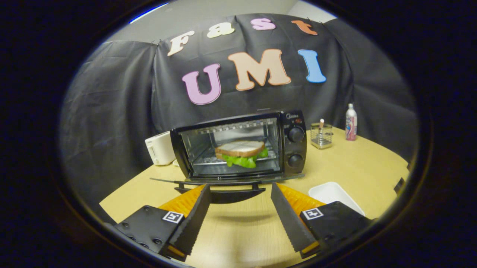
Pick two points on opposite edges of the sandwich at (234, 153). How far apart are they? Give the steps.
Real size ≈ 14.5 cm
Edges: (215, 152), (268, 155)
Size in the image = sqrt((268 - 215)^2 + (155 - 152)^2) = 53 px
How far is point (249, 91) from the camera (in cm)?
68.9
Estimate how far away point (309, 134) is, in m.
0.637
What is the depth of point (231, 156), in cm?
30.5
